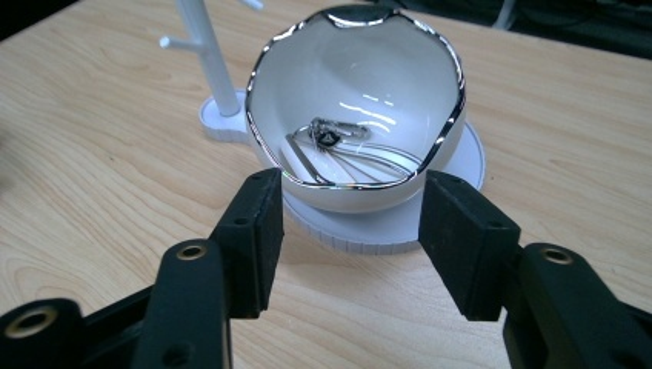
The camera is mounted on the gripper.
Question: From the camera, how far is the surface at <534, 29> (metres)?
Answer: Depth: 1.502 metres.

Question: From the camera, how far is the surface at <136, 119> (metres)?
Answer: Depth: 0.342 metres.

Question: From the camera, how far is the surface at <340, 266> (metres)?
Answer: Depth: 0.229 metres.

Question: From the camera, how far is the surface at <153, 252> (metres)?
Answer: Depth: 0.248 metres.

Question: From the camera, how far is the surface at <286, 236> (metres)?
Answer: Depth: 0.246 metres.

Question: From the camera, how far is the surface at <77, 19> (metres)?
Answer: Depth: 0.488 metres.

